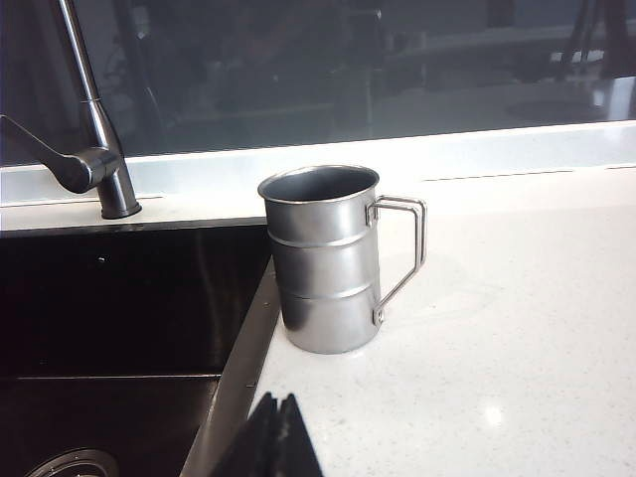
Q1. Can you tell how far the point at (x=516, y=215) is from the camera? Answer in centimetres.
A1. Around 47.4 cm.

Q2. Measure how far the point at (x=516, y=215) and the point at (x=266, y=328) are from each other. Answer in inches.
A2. ~11.7 in

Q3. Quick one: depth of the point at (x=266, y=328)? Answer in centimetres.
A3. It's about 32.3 cm away.

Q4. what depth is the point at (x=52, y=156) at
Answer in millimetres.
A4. That's 491 mm.

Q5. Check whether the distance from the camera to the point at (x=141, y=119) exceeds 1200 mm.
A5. no

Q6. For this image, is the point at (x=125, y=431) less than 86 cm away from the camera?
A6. yes

